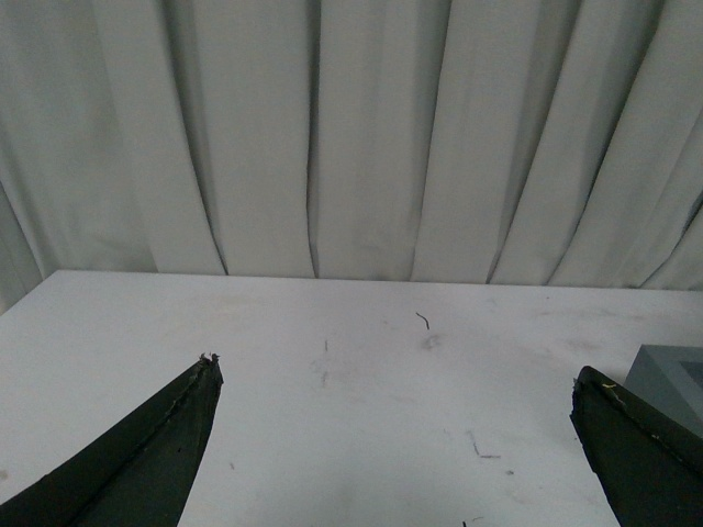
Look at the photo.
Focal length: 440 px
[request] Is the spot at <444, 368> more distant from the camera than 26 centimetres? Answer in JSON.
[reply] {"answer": true}
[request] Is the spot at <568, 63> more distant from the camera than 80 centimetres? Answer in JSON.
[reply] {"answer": false}
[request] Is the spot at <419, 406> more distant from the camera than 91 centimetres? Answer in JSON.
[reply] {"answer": false}
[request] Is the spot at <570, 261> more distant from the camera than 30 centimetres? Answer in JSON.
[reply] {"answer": true}
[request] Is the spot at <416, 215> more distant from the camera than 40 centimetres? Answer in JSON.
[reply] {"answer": true}
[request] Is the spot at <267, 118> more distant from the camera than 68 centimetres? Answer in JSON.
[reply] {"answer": false}
